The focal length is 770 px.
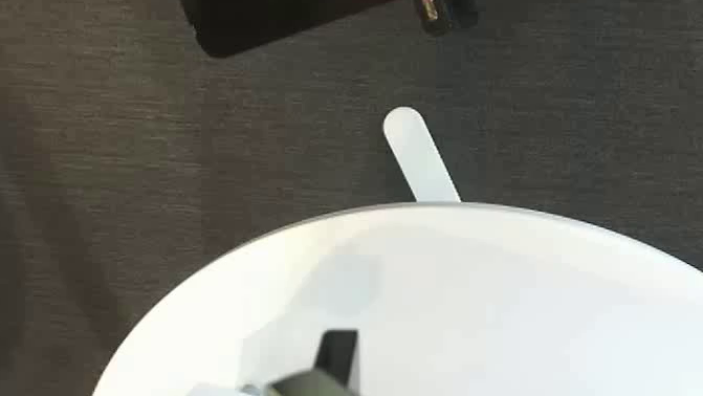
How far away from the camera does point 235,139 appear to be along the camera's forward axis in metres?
1.56

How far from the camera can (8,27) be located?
161.5cm

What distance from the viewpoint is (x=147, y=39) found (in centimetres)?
154.0

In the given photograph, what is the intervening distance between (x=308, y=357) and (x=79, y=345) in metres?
1.17

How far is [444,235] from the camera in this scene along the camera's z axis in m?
0.74

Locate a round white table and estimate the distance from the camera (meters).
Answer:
[481, 288], 0.743 meters

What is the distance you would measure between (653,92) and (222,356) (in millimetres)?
881

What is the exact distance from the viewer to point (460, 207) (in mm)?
728

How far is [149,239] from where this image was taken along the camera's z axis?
168.9 centimetres

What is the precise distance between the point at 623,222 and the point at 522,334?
0.74 m

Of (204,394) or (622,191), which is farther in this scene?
(622,191)

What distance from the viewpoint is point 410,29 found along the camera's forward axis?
1.39 m

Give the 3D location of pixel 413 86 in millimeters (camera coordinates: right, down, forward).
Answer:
(115, -204, 1424)

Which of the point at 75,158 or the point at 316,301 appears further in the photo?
the point at 75,158

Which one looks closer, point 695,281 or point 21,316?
point 695,281

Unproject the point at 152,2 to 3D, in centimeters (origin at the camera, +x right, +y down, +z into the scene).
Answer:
(-36.8, -36.4, 151.2)

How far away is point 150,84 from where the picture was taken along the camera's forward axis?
1.57 metres

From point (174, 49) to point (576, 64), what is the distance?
0.76 meters
